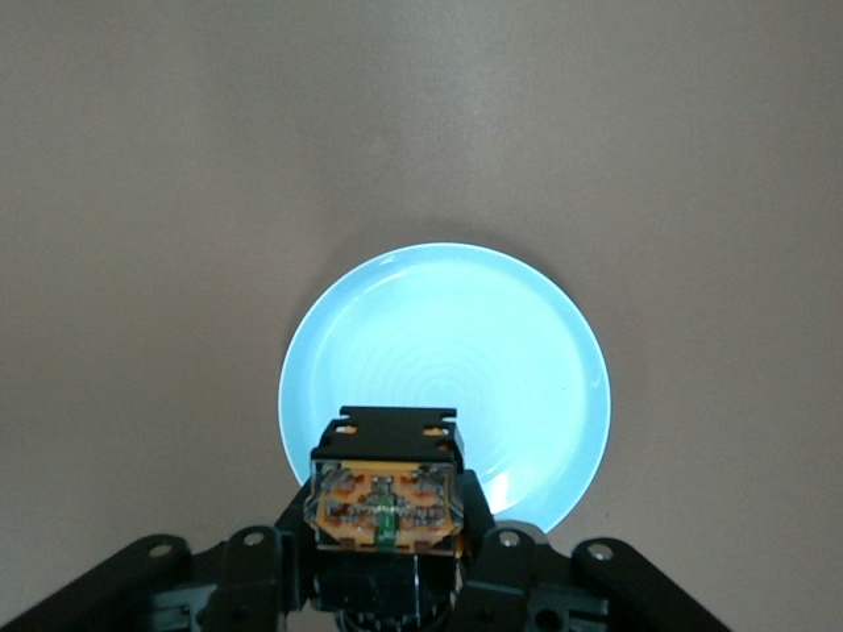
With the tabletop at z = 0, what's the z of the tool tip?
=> roughly 14 cm
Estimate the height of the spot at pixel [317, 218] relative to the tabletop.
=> roughly 0 cm
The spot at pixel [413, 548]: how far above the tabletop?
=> roughly 19 cm
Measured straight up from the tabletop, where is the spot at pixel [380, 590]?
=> roughly 19 cm
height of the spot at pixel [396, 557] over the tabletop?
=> roughly 19 cm
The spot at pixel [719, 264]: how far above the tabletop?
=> roughly 0 cm
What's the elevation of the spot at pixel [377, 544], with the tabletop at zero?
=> roughly 19 cm
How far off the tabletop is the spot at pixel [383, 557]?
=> roughly 19 cm
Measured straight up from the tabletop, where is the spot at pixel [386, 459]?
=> roughly 18 cm
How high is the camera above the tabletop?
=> roughly 30 cm
